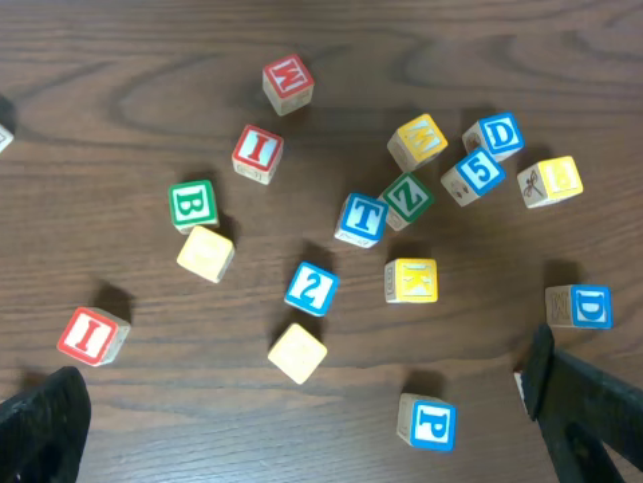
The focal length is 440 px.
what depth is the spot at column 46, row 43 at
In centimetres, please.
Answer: About 34.3cm.
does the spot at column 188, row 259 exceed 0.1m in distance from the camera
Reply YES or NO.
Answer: YES.
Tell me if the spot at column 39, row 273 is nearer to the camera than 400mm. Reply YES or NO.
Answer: YES.
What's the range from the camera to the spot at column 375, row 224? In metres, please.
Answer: About 0.319m.
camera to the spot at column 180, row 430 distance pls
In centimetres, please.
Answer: About 30.4cm.
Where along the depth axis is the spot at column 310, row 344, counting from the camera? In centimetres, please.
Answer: About 29.8cm.
